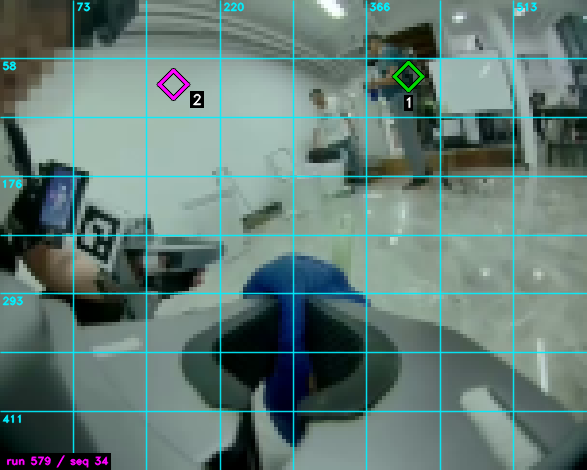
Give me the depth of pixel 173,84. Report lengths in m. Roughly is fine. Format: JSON {"value_m": 1.09}
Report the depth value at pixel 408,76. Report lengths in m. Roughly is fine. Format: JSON {"value_m": 0.87}
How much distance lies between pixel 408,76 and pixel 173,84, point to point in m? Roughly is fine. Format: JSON {"value_m": 2.26}
